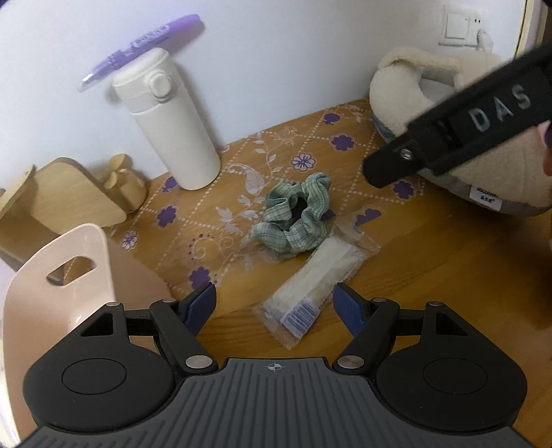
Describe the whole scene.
A wooden surface, partly covered by a flower-patterned cloth, holds a small clear packet and a green scrunchie. A white cylindrical bottle with a purple pen-like item lying across its top stands near the wall, with a pale bin-like container at the left and a beige fabric item at the upper right. Black gripper parts reach in from the bottom and the right.
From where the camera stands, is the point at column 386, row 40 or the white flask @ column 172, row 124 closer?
The white flask @ column 172, row 124.
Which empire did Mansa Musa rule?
The Mali Empire
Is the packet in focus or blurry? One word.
Focus
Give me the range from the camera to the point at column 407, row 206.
24.6 centimeters.
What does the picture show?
A black gripper is positioned around a small clear packet on a wooden surface, with a green scrunchie, a white bottle and other household items nearby.
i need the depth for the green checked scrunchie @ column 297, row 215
24.4 centimeters.
